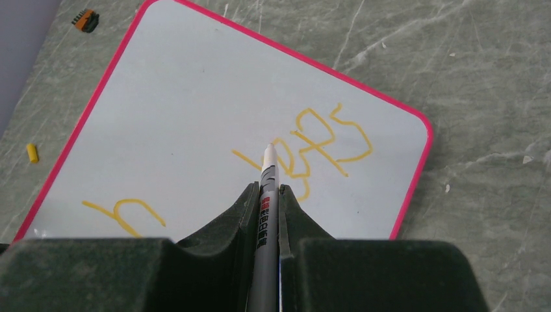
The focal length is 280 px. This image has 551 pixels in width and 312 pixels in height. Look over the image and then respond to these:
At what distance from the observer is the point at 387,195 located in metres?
0.261

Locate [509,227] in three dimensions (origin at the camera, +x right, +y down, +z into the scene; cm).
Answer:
(21.0, 6.7, 25.6)

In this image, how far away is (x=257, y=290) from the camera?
8.6 centimetres

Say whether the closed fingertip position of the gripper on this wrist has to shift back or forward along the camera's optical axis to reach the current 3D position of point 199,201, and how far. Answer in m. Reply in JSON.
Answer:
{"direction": "forward", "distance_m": 0.094}

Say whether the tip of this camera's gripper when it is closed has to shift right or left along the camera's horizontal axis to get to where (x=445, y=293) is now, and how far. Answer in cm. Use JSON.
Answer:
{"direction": "right", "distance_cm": 2.4}

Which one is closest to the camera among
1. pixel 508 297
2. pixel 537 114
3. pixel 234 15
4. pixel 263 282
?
pixel 263 282

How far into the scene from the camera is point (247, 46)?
10.28 inches

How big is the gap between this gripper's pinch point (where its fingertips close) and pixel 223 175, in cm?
10.8

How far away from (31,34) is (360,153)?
831mm

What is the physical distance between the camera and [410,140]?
267 mm

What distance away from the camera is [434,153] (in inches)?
11.66

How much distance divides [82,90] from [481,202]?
671 mm

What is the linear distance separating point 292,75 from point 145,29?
14.0cm

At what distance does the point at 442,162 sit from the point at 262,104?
0.638ft

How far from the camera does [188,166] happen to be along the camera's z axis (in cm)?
24.7

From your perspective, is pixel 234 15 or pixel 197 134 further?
pixel 234 15

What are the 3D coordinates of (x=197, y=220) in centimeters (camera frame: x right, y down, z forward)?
(-7.2, 5.6, 24.3)

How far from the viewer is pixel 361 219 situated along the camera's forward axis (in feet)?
0.834

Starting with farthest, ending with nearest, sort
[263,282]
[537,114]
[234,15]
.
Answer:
[234,15] > [537,114] > [263,282]

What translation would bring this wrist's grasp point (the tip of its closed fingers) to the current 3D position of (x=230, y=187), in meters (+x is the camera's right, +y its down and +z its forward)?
(-0.038, 0.010, 0.097)

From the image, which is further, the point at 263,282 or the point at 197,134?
the point at 197,134

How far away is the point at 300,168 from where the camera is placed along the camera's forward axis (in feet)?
0.841

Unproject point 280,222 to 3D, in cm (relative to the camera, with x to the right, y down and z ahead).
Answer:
(0.0, 2.2, 9.3)

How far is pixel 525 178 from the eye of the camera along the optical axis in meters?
0.262

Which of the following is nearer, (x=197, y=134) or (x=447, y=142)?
(x=197, y=134)

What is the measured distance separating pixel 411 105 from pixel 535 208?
149 mm

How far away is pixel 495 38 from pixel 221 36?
294 millimetres
